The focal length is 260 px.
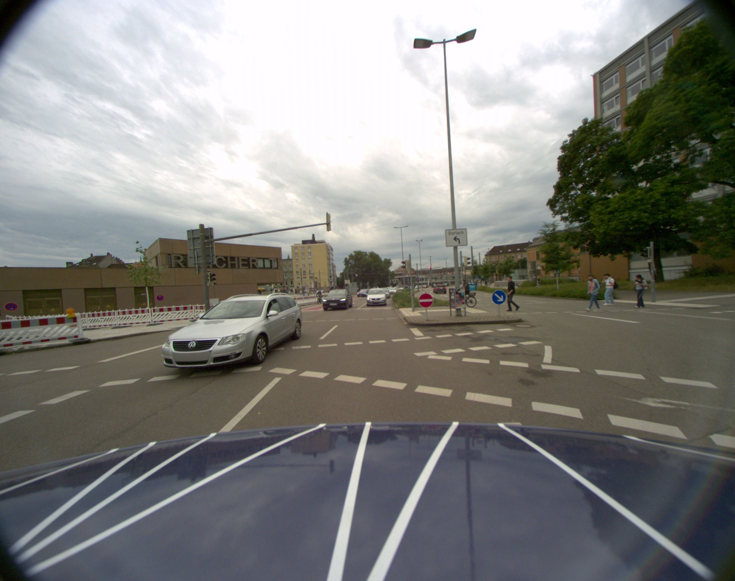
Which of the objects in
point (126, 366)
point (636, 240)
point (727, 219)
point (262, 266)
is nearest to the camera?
point (126, 366)

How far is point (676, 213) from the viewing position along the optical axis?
17.7 metres

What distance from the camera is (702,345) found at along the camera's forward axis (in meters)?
6.31

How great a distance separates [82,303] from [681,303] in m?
41.4

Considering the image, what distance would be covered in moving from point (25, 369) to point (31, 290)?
68.5 feet

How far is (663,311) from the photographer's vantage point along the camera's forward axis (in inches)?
489

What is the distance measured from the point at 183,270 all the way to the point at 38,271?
9.07 metres

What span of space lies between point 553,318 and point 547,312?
238 cm

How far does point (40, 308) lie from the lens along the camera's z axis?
777 inches

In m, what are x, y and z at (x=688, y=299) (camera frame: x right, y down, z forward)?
(19.46, 0.35, 15.71)

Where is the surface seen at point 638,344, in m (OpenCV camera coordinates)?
(6.88, 1.30, 6.59)

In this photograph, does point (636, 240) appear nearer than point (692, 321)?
No

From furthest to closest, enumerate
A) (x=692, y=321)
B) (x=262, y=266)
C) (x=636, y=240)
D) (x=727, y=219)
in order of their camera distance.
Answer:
(x=262, y=266) > (x=636, y=240) > (x=727, y=219) > (x=692, y=321)

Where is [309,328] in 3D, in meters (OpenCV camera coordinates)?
(-2.64, 1.55, 11.48)

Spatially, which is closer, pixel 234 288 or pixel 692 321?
pixel 692 321

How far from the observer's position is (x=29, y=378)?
5791 mm

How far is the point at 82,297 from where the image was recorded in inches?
830

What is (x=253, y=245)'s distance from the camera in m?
31.6

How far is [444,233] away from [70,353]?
14233mm

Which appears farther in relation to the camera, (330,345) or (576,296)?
(576,296)

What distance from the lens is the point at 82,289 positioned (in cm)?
2111

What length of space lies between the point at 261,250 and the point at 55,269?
16752mm

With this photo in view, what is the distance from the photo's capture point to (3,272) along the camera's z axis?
18.4 meters
